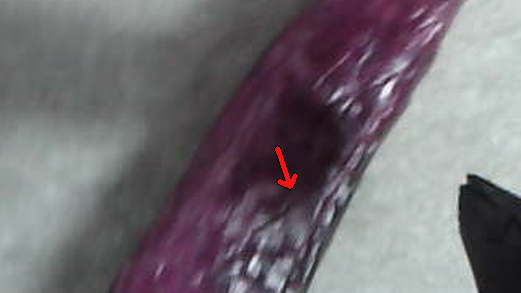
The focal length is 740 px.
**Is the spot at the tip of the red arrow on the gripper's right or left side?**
right

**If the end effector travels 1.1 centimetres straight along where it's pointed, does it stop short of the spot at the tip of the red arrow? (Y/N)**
Y

